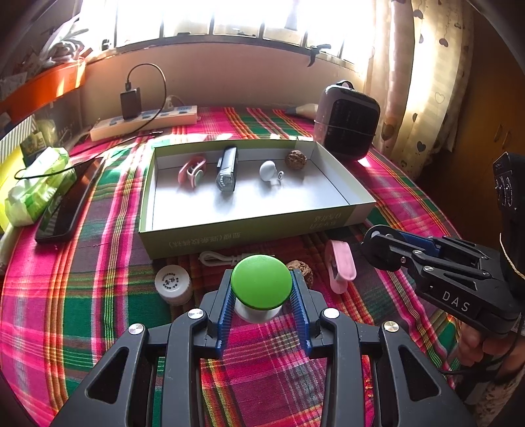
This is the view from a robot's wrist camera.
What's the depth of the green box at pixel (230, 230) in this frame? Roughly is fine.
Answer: 161 mm
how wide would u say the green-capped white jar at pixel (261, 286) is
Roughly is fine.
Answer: 30 mm
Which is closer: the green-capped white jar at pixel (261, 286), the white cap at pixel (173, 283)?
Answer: the green-capped white jar
